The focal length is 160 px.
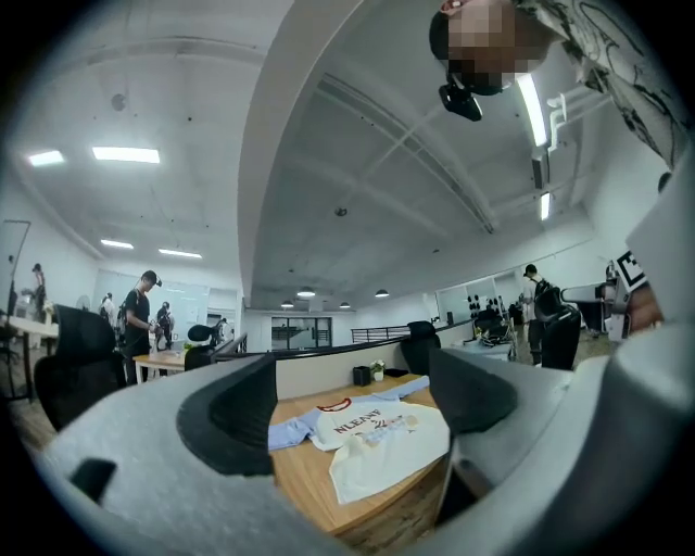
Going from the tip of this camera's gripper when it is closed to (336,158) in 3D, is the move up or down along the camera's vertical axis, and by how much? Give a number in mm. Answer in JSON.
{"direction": "up", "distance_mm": 1929}

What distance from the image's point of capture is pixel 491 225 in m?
3.825

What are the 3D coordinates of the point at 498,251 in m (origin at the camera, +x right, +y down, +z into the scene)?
(4.337, -0.693, 3.911)

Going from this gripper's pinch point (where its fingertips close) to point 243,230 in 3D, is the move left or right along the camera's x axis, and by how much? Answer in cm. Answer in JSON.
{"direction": "left", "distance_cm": 119.4}

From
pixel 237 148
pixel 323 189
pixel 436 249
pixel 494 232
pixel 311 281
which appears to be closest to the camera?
pixel 237 148

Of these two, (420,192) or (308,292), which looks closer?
(420,192)

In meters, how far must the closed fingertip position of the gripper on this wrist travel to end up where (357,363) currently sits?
1.168

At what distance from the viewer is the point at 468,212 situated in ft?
11.927

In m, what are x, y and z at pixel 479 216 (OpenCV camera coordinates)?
(3.260, -1.502, 3.496)

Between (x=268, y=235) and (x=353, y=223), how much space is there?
2.247 meters

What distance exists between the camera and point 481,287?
465.3cm

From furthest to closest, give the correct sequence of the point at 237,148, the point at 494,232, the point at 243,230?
the point at 494,232
the point at 237,148
the point at 243,230

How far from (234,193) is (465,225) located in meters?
5.955

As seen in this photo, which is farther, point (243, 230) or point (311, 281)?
point (311, 281)

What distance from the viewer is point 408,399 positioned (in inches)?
27.62

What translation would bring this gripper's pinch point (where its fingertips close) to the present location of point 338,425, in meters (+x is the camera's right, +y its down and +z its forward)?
(-0.068, 0.551, 0.409)

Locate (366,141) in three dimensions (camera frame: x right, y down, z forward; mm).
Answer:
(198, -1994, 2055)

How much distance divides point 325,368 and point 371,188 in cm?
308.1

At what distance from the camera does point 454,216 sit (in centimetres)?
382.8

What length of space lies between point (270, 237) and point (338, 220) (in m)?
1.883

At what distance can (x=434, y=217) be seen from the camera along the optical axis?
3.879 m

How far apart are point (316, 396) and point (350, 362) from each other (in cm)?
33.9

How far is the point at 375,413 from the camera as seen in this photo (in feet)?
1.974

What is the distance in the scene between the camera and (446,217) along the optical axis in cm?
387.3

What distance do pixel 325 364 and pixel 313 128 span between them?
2766 millimetres

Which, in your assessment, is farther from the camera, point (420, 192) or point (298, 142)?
point (420, 192)

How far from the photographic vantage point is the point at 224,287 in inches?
171.34
